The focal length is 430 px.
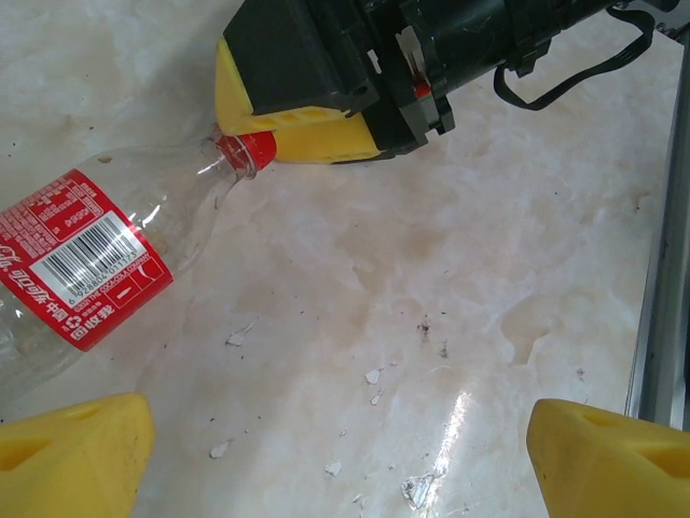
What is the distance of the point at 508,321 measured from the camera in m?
0.25

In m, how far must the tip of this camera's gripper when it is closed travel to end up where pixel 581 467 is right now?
0.05

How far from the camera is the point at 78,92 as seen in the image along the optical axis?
24.3 centimetres

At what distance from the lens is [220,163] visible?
8.07 inches

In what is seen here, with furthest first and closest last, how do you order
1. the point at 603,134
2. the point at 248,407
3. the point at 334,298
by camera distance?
the point at 603,134 > the point at 334,298 > the point at 248,407

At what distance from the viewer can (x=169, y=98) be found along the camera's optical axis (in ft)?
0.83

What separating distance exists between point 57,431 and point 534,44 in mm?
204

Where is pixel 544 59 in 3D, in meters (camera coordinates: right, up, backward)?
(0.170, 0.166, -0.345)

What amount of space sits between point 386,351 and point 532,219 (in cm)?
13.9

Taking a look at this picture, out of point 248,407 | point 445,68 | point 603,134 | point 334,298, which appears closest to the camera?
point 445,68

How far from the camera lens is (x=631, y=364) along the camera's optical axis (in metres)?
0.26

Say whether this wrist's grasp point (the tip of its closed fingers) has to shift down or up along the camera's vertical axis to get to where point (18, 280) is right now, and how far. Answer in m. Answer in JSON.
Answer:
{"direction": "up", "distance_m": 0.028}

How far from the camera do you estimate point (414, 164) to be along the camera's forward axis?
0.907ft

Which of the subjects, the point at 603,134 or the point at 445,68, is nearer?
the point at 445,68

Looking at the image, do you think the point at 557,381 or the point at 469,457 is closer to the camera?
the point at 469,457

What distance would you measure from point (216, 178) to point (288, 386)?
10.8 centimetres

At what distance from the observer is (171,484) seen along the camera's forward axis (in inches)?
7.26

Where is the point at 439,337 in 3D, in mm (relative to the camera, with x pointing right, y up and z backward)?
(57, -42, -237)

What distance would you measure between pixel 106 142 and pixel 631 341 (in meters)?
0.34

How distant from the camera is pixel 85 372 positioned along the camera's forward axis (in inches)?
7.58

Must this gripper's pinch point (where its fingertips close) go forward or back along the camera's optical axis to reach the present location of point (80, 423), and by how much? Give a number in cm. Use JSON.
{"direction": "back", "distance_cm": 1.8}

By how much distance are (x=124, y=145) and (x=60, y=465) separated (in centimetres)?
21.3

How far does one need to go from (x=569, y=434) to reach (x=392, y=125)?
0.598ft

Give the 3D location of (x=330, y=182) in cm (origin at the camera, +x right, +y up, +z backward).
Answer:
(-0.4, 4.8, -25.7)

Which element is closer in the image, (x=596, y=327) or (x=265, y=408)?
(x=265, y=408)

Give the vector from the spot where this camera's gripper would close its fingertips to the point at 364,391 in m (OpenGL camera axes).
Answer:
(0.013, -0.031, -0.123)

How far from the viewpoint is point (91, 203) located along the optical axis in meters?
0.16
